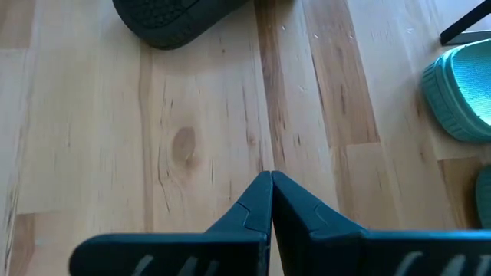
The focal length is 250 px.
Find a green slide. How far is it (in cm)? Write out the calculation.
Location: (460, 91)
Edges: (456, 47), (456, 138)
Size in the image = 138 − 47 = 91 px
True size ≈ 7.1 cm
Distance = focal length × true size / size in the image = 250 × 7.1 / 91 = 19.5 cm
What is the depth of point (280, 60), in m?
0.210
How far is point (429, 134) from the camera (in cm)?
20.4
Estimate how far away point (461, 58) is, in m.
0.195
